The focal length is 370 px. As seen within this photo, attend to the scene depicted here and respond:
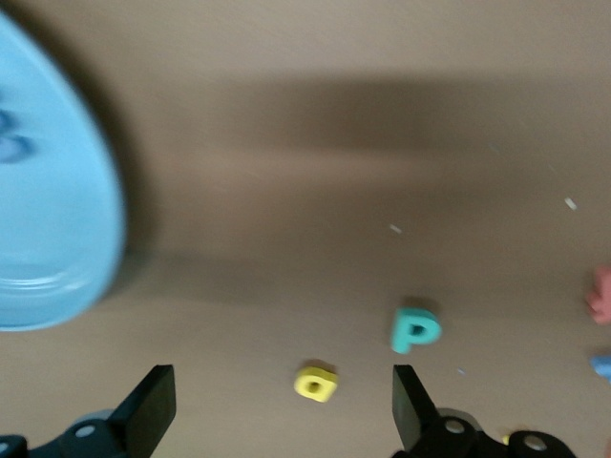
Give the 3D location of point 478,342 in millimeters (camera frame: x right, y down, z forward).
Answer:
(110, 70, 237)

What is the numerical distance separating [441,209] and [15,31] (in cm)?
20.6

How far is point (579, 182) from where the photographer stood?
0.184 m

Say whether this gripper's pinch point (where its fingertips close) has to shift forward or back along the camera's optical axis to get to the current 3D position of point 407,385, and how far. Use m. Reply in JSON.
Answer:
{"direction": "back", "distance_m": 0.034}

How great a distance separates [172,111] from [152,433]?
0.466 feet

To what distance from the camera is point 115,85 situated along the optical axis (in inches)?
7.02

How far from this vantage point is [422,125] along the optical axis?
177 mm

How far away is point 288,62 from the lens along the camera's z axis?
0.553 feet

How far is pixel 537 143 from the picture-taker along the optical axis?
176mm

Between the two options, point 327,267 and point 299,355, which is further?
point 299,355

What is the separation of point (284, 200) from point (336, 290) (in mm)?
66

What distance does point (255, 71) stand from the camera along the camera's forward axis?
17.1 cm

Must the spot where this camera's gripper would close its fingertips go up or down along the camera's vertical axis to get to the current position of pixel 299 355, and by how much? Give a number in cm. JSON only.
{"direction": "down", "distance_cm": 2.2}

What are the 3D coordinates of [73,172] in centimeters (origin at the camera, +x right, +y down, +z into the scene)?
(-12.3, -3.2, 19.1)

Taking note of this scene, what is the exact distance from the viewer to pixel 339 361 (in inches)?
10.03

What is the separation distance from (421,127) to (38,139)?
0.627 ft

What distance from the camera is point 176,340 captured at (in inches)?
10.12

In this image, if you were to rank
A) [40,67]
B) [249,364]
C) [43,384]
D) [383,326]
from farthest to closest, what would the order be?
[43,384] > [249,364] > [383,326] > [40,67]

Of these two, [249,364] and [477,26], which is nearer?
[477,26]

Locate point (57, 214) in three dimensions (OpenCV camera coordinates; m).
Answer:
(-0.141, -0.011, 0.206)

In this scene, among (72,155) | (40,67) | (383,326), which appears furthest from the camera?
(383,326)

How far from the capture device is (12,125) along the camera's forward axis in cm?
18.4

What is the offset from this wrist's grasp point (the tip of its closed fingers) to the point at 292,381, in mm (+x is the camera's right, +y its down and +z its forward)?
(-1, 45, 103)

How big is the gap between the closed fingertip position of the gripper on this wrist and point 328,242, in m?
0.077

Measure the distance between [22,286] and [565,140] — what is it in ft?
1.041

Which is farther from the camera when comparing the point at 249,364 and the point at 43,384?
the point at 43,384

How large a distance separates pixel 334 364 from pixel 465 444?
166 mm
